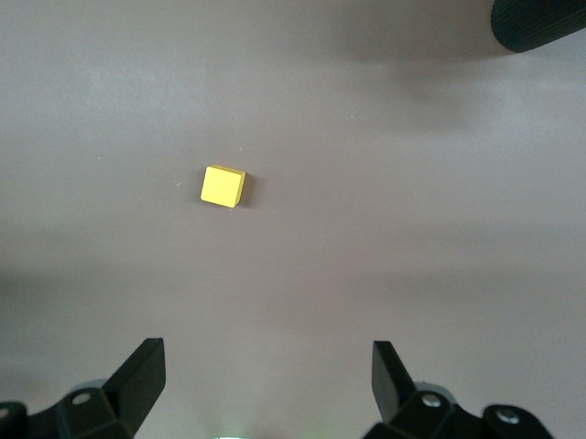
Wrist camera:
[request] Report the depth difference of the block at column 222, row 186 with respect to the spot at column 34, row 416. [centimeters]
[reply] 40.1cm
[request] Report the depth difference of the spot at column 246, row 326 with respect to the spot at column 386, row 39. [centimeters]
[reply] 10.5cm
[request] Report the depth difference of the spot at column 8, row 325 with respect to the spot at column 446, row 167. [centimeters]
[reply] 8.3cm
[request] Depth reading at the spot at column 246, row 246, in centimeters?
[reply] 57.4cm
